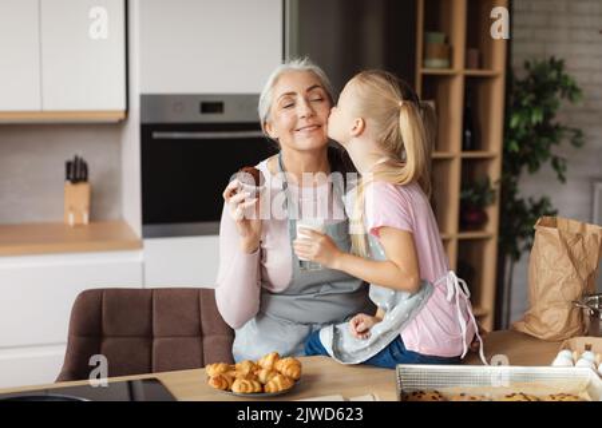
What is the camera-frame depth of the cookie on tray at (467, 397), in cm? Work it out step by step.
Opposite edges: (450, 396), (485, 396)
Actual size across the view ≈ 8.6 cm
Apparent size = 485 − 450 = 35 px
Focal length ≈ 1440 px
Distance from the camera = focal length × actual size ÷ apparent size = 1440 × 8.6 ÷ 35 = 353.8 cm
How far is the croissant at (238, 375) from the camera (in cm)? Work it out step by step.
Opposite edges: (226, 375), (256, 375)
Actual size across the view ≈ 7.4 cm
Apparent size = 256 − 226 = 30 px
Distance from the camera = focal length × actual size ÷ apparent size = 1440 × 7.4 ÷ 30 = 355.2 cm
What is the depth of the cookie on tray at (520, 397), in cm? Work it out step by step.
Opposite edges: (502, 398), (539, 398)
Actual size across the view ≈ 9.0 cm
Apparent size = 539 − 502 = 37 px
Distance from the camera = focal length × actual size ÷ apparent size = 1440 × 9.0 ÷ 37 = 350.3 cm
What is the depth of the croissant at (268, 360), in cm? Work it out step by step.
Opposite edges: (261, 368), (278, 354)
Actual size across the view ≈ 5.7 cm
Apparent size = √((278 − 261)² + (368 − 354)²) = 22 px
Distance from the camera = focal length × actual size ÷ apparent size = 1440 × 5.7 ÷ 22 = 373.1 cm
